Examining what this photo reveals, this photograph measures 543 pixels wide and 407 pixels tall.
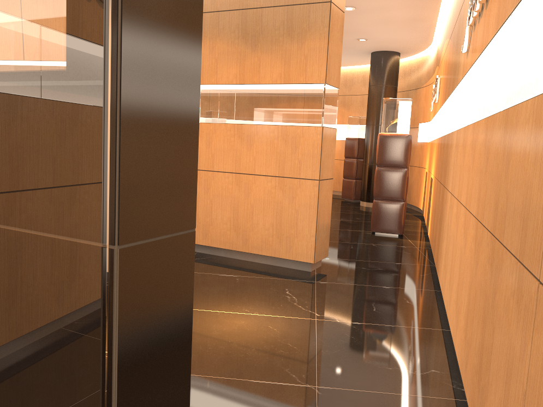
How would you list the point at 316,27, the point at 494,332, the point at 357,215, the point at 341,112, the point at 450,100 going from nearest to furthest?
the point at 494,332
the point at 316,27
the point at 450,100
the point at 357,215
the point at 341,112

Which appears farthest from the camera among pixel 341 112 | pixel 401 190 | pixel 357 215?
pixel 341 112

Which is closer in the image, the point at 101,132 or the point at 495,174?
the point at 101,132

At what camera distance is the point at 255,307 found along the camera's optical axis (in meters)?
3.73

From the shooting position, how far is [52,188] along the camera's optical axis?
3.89ft

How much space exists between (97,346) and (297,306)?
2.53m

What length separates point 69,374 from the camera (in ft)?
4.28

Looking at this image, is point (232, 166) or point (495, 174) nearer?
point (495, 174)

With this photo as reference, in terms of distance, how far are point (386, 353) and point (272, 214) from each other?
2220mm

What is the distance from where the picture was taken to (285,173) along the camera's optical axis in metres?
4.85

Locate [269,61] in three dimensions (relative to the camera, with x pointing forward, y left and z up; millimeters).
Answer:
(4823, 22, 1418)

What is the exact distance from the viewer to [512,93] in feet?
6.16

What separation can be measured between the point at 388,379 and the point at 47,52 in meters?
2.35

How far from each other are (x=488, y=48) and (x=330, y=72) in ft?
7.16

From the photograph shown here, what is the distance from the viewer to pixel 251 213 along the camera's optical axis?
506 cm

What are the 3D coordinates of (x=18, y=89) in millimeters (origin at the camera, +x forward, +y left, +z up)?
(1057, 554, 249)

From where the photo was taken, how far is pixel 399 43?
30.6 feet

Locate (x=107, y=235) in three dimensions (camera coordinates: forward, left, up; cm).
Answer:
(143, 48, -10)

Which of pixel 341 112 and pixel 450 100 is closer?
pixel 450 100

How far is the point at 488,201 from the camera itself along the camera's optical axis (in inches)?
85.7

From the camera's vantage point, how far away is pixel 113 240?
1.43 m

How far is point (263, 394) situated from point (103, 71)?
5.86 ft

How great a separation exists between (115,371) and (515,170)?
1476 millimetres
